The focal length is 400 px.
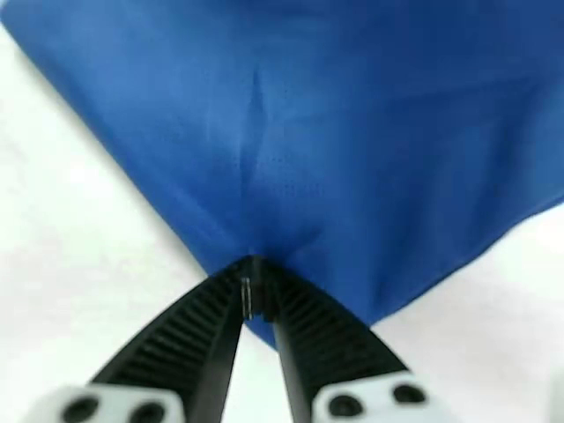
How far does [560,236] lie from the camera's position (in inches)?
5.55

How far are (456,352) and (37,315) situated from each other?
0.538 feet

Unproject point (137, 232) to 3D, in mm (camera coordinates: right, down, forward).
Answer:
(-54, 8, 150)

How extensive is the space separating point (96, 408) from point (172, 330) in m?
0.025

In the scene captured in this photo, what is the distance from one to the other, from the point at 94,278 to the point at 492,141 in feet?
0.501

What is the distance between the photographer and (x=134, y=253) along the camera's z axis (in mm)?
151

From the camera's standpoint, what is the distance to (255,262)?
0.124m

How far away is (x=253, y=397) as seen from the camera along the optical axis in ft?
0.523

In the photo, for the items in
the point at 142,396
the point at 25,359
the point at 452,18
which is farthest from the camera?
the point at 25,359

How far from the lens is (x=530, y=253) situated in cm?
14.3

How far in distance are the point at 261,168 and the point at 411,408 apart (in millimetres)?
89

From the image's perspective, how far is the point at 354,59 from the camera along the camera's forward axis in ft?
0.439

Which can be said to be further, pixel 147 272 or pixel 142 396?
pixel 147 272

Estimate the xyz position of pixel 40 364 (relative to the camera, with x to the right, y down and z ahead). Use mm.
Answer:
(-99, 62, 163)

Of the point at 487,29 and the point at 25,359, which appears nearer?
the point at 487,29

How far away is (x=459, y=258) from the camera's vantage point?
5.64 inches

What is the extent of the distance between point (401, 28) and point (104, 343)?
159mm

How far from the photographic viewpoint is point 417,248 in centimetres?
14.2

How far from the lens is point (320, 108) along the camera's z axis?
0.136 meters

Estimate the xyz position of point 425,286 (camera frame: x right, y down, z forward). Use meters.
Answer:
(0.052, 0.027, 0.146)

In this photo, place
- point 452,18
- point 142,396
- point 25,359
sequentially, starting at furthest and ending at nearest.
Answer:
point 25,359 > point 452,18 > point 142,396

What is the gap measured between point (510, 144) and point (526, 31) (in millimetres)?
37

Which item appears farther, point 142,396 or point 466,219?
point 466,219
